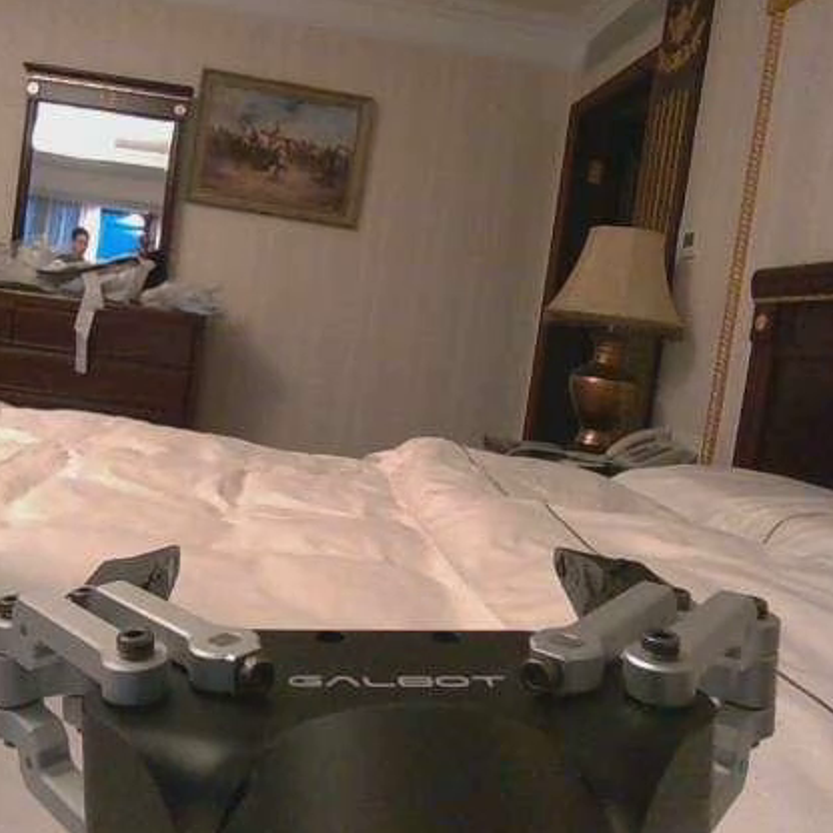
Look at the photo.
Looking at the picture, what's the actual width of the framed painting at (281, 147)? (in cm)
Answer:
about 80.3 cm
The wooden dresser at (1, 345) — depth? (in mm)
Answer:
about 3174 mm
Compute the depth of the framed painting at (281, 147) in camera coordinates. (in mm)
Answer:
about 3715 mm
